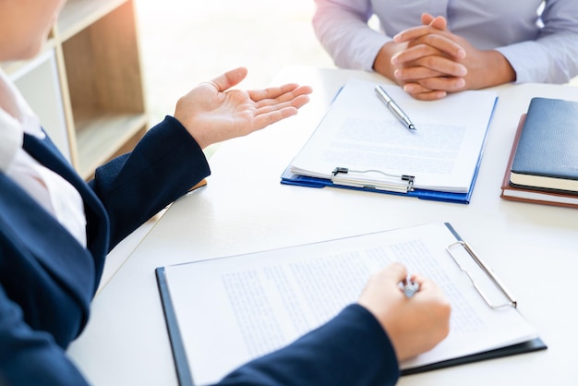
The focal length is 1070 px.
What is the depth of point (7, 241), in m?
0.929
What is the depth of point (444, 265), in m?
1.086
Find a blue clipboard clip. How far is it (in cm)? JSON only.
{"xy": [372, 180], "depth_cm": 123.7}
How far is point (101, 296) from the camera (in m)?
1.076
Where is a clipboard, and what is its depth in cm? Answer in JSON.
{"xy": [391, 147], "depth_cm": 129.6}
